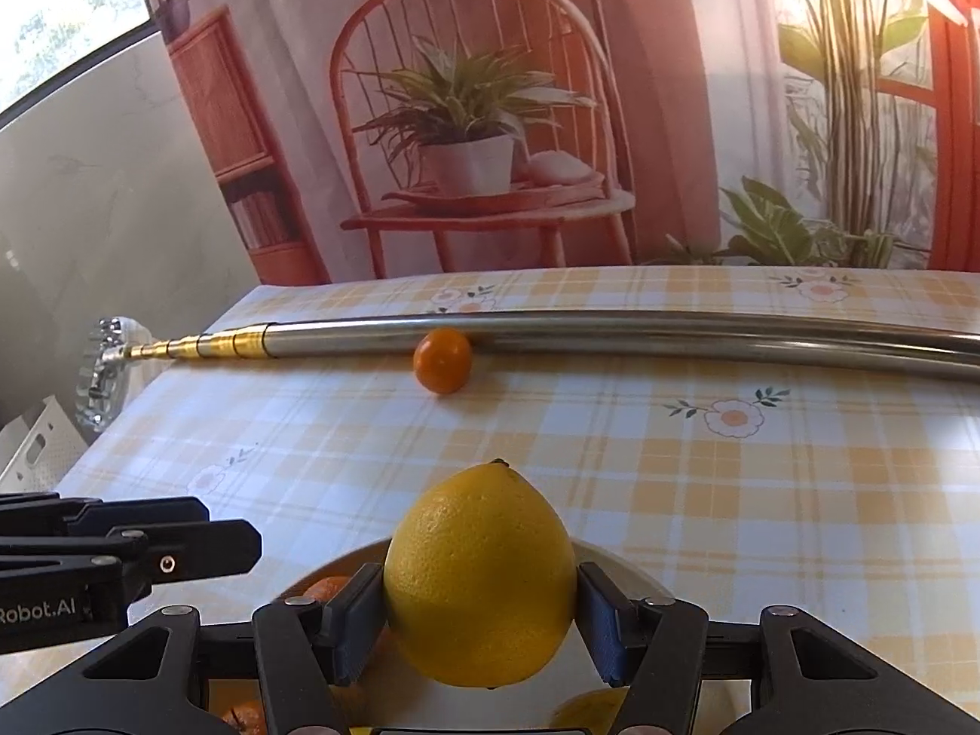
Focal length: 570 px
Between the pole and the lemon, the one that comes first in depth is the lemon.
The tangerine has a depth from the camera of 13.0 inches.
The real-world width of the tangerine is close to 1.4 inches.
